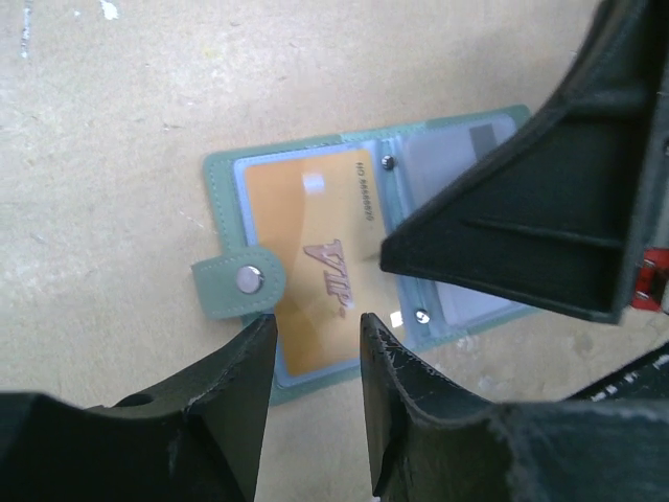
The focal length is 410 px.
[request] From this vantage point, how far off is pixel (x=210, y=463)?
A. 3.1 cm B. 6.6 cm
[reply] B
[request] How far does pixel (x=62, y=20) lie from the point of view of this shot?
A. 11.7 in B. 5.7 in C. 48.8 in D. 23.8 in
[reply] B
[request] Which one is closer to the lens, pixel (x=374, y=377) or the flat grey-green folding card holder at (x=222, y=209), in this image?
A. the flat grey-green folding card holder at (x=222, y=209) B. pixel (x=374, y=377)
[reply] B
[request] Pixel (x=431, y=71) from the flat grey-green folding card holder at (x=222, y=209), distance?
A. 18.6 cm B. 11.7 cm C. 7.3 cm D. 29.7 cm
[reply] B
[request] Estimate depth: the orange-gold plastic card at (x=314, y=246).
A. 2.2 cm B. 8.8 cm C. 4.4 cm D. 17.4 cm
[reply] D
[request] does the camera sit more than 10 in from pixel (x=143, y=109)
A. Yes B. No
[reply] B
